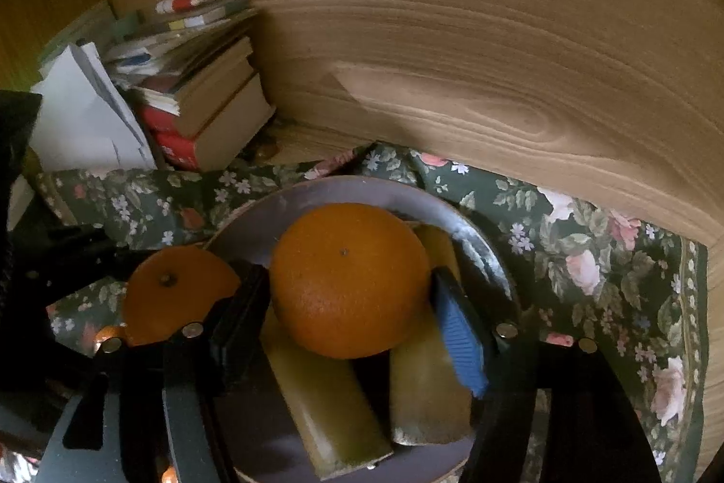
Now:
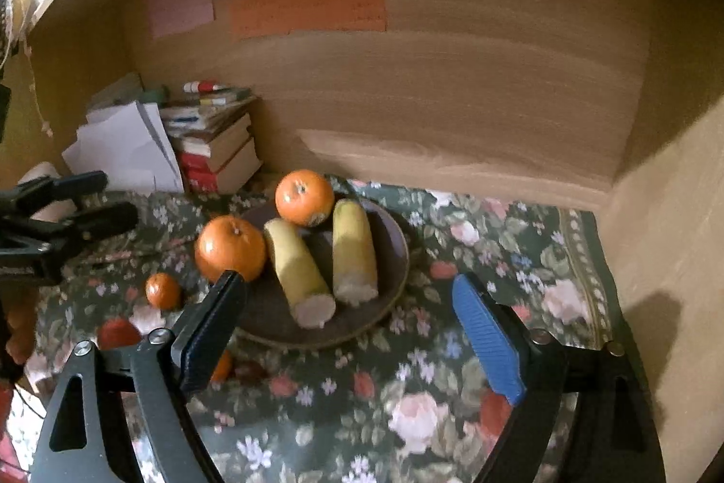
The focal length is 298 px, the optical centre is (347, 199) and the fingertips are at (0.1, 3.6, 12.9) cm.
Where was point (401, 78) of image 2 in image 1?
out of view
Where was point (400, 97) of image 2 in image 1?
[520, 27]
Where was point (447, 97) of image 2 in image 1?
[599, 46]
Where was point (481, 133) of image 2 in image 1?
[633, 116]
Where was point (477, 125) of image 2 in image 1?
[631, 103]
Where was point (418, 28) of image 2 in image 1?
out of view
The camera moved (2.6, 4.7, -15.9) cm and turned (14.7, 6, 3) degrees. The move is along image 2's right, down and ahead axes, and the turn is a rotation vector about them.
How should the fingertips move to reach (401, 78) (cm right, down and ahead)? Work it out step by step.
In image 1: out of view, so can't triangulate
Depth ≈ 31.2 cm
Right of the camera ≈ 6.0 cm
Down from the camera ≈ -13.7 cm
Offset = (right, down, depth) - fingertips = (6.0, -13.7, 31.2) - (0.1, 3.6, 12.9) = (5.9, -17.3, 18.3) cm
If I closed now, would that point be between the fingertips? no
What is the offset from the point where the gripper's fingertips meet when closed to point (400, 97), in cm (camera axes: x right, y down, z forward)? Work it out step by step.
In image 1: (520, 27)
Lens distortion: too large to triangulate
Depth ≈ 32.7 cm
Right of the camera ≈ 6.1 cm
Down from the camera ≈ -11.8 cm
Offset = (right, down, depth) - fingertips = (6.1, -11.8, 32.7) - (0.1, 3.6, 12.9) = (6.0, -15.4, 19.8) cm
If I closed now, would that point be between the fingertips? no
